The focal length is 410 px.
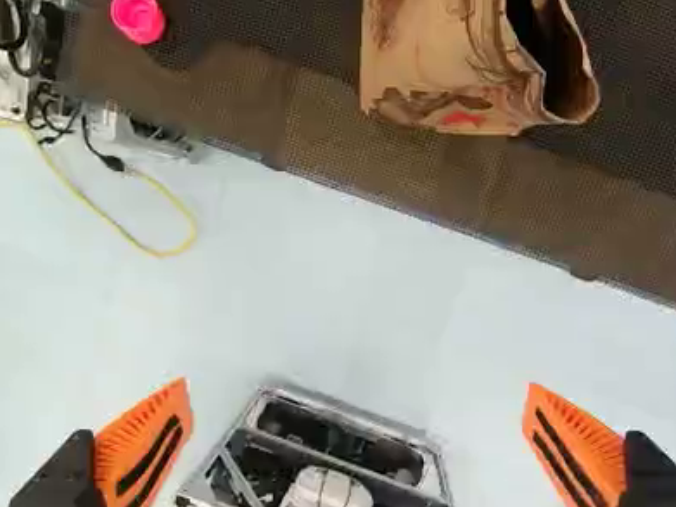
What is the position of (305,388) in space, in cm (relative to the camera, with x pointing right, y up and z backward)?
(-9.7, -40.8, -121.2)

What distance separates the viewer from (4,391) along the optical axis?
1306mm

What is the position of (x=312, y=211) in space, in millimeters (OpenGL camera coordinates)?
(-68, 110, -1170)

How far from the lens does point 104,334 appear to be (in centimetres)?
126.0

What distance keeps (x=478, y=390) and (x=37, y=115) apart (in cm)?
120.3

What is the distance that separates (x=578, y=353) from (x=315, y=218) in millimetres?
834

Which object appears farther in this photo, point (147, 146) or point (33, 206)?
point (33, 206)

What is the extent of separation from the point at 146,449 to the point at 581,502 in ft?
0.479

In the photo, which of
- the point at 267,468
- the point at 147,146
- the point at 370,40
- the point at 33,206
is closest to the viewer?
the point at 370,40

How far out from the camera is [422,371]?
3.840ft

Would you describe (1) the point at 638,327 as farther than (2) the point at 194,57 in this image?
Yes

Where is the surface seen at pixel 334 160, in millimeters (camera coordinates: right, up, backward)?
(-3, 109, -513)

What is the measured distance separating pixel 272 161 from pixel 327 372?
82.4 centimetres

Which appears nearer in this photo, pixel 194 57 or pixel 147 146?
pixel 194 57

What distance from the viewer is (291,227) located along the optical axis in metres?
1.180

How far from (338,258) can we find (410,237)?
210mm

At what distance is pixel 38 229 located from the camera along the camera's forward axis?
4.113 feet

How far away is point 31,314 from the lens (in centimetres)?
127.6

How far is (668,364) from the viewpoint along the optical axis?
108.7cm

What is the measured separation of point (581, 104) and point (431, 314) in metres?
1.022

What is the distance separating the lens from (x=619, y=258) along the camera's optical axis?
48.7cm

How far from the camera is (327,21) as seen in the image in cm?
50.2

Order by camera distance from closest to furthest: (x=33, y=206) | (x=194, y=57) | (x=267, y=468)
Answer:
(x=194, y=57) → (x=267, y=468) → (x=33, y=206)
